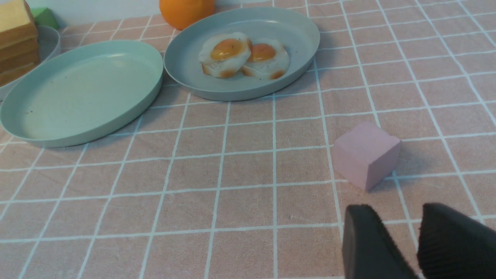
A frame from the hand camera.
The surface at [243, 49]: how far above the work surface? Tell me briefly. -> Its height is 16 millimetres.
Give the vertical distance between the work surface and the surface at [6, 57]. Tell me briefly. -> It's 37 millimetres up.
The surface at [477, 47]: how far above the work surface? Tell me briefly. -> Its height is 0 millimetres.
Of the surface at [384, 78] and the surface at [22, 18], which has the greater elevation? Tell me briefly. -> The surface at [22, 18] is higher.
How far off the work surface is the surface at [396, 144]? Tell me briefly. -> Its height is 35 millimetres.
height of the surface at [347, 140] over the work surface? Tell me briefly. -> It's 35 millimetres up.
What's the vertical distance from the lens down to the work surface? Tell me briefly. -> It's 230 millimetres up.
